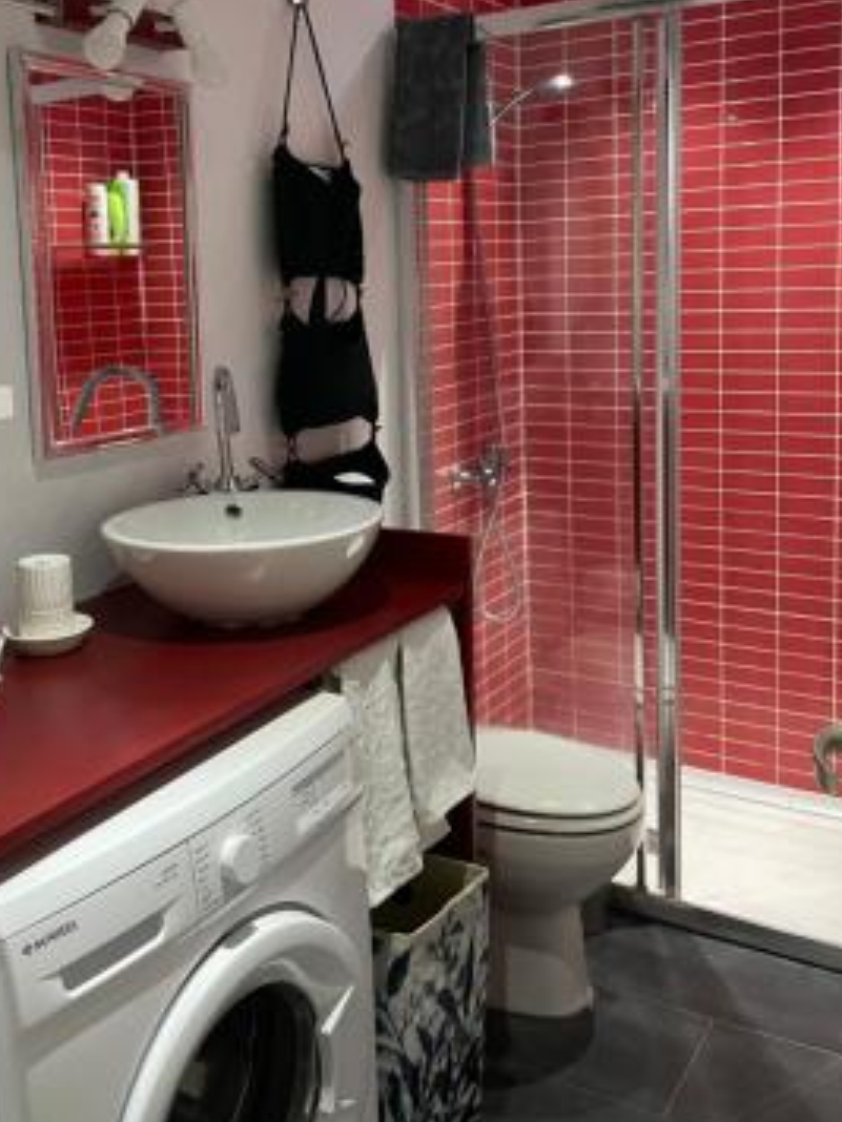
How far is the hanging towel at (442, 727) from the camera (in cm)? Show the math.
Edge pixels: (422, 619), (444, 834)
Actual span ≈ 36.9 cm
Span in pixels = sqrt((444 - 422)^2 + (834 - 619)^2) = 216 px
Focal length ≈ 1180 px
Distance from the camera = focal length * actual span / span in pixels = 1180 * 36.9 / 216 = 201.6 cm
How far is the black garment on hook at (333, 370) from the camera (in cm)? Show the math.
Edge pixels: (320, 282), (320, 428)
Actual span ≈ 30.4 cm
Span in pixels = 428 - 282 = 146 px
Distance from the camera = focal length * actual span / span in pixels = 1180 * 30.4 / 146 = 245.7 cm
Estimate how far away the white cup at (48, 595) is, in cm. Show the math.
Edge pixels: (45, 552), (45, 638)
Actual span ≈ 12.8 cm
Span in pixels = 638 - 552 = 86 px
Distance from the camera = focal length * actual span / span in pixels = 1180 * 12.8 / 86 = 175.6 cm
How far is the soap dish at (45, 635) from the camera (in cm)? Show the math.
Edge pixels: (7, 647), (94, 626)
Actual span ≈ 13.3 cm
Span in pixels = sqrt((94 - 7)^2 + (647 - 626)^2) = 89 px
Distance from the camera = focal length * actual span / span in pixels = 1180 * 13.3 / 89 = 176.3 cm
